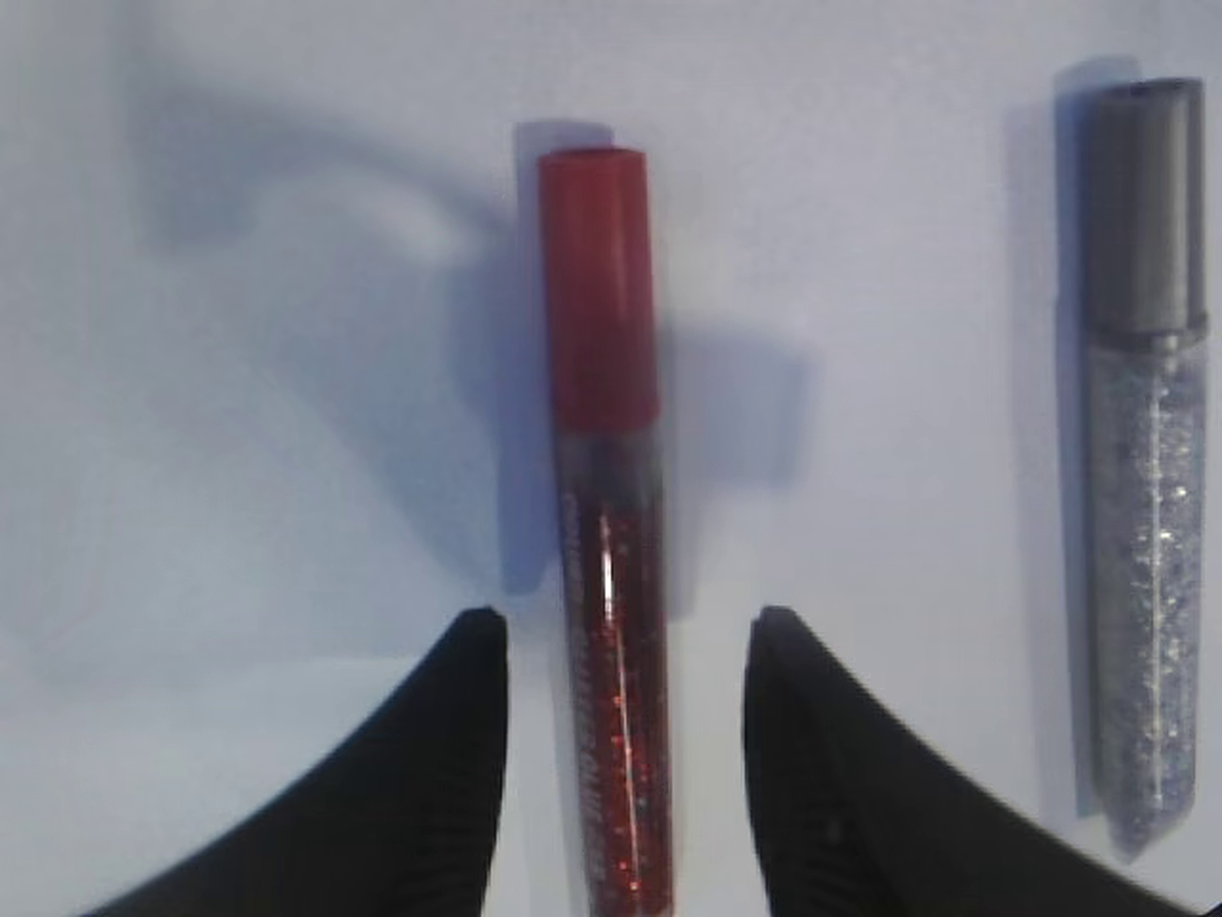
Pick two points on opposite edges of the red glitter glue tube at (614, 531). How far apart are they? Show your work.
Actual span: about 1.3 cm
Edges: (559, 535), (662, 529)
Span in the image = sqrt((662 - 559)^2 + (535 - 529)^2) = 103 px
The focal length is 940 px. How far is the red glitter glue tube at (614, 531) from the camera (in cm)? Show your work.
Depth = focal length * actual span / span in the image = 940 * 1.3 / 103 = 11.9 cm
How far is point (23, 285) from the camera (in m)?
0.106
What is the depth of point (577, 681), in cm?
13.1
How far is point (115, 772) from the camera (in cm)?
13.3
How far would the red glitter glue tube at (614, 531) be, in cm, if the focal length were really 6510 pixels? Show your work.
Depth = focal length * actual span / span in the image = 6510 * 1.3 / 103 = 82.2 cm
